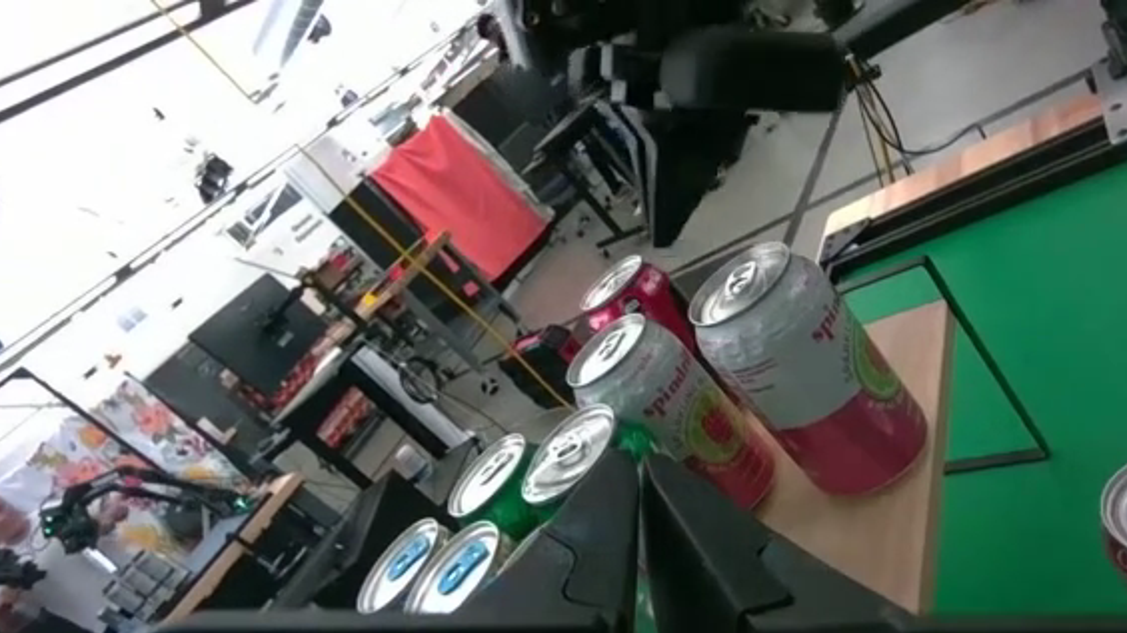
Q: Scanning the photo from top to bottom, do you reach the pale can seen at 788,348 after the silver can seen at 402,562? Format: JSON
A: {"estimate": "no"}
Q: In a Ken Burns effect going from the green can seen at 588,432 to the pale can seen at 788,348, does the view drift left or right? Format: JSON
A: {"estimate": "right"}
Q: Which way could the green can seen at 588,432 slide in the image and risk hitting the pale can seen at 788,348, left or right? Format: JSON
A: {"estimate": "right"}
Q: Measuring in pixels up from the bottom edge of the photo, is the pale can seen at 788,348 at a lesser height than the silver can seen at 402,562? Format: JSON
A: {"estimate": "no"}
